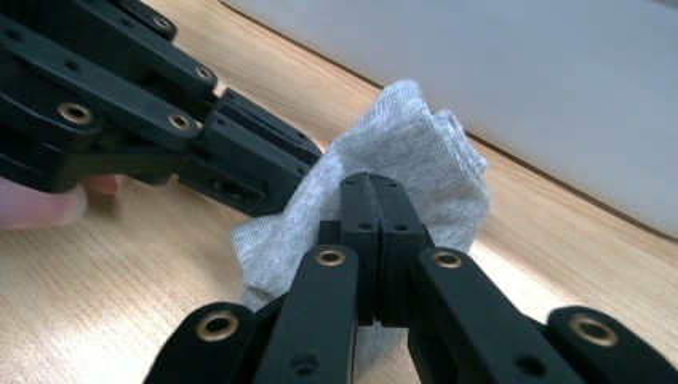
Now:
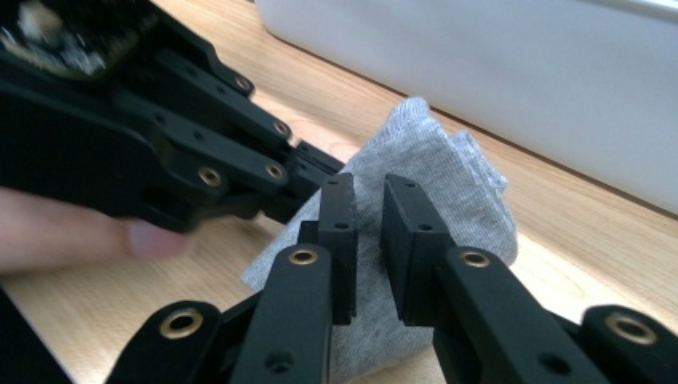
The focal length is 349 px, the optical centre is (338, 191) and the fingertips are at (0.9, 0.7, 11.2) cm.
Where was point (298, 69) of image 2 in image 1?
[246, 43]
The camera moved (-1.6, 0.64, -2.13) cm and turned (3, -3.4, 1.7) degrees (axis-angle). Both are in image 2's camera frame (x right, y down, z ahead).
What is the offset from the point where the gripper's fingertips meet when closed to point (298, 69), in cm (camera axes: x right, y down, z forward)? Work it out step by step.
In image 1: (246, 43)
Lens distortion: small
Corrected for the turn = (246, 43) rotated by (-3, 3.4, -1.7) degrees = (266, 68)
Disparity in x = 266 − 298 = -32 px
Pixels from centre = 266 − 338 = -72 px
Depth = (focal length × move right − pixels from centre × move ahead) ÷ disparity = (349 × (-1.6) − (-72) × (-2.13)) ÷ (-32) = (-558.4 − 153.36) ÷ (-32) = -711.76 ÷ (-32) = 22.2 cm
Right of the camera = (x − centre x) × depth ÷ focal length = (298 − 338) × 22.2 ÷ 349 = -2.5 cm
Down from the camera = (y − centre y) × depth ÷ focal length = (69 − 191) × 22.2 ÷ 349 = -7.8 cm
From the fingertips = (right, down, depth) − fingertips = (-2.5, -7.8, 22.2) − (0.9, 0.7, 11.2) = (-3.4, -8.5, 11.0) cm
If I closed now, would that point be between the fingertips? no
